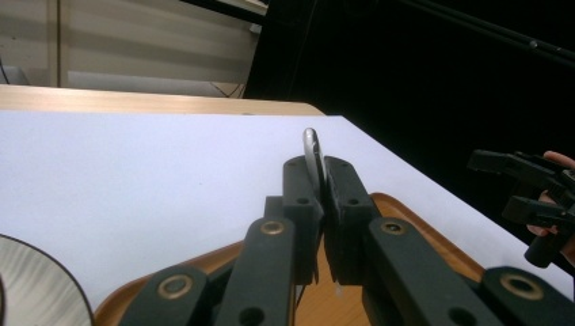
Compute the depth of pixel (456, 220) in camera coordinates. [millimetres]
Pixel (456, 220) sits about 466 millimetres away.

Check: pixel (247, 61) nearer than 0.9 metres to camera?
No.

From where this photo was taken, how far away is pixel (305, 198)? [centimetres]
Maybe 8.1 centimetres.

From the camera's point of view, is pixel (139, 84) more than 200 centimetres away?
No.

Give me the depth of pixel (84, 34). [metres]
Close to 1.162 metres.

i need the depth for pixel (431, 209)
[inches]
Roughly 18.2 inches.

